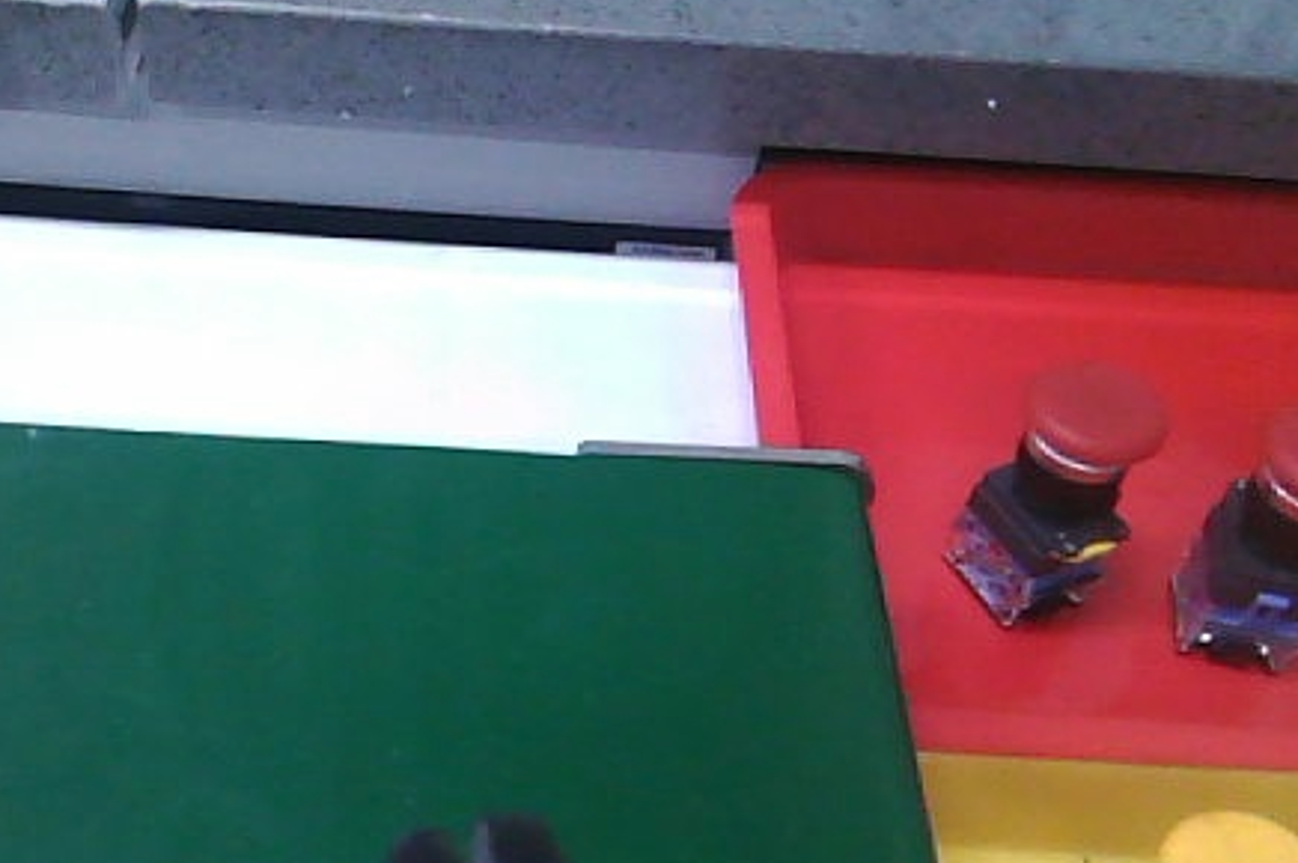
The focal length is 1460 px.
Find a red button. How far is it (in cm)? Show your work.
Position in the image: (1097, 418)
Edges: (1028, 416), (1165, 416)
Size in pixels = 1165 - 1028 = 137 px
Physical size ~ 3.6 cm
Depth = focal length * physical size / size in pixels = 1460 * 3.6 / 137 = 38.4 cm
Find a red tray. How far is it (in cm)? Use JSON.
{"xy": [912, 290], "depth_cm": 54.9}
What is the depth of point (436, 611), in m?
0.35
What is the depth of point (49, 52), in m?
0.50
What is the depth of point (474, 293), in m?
0.54
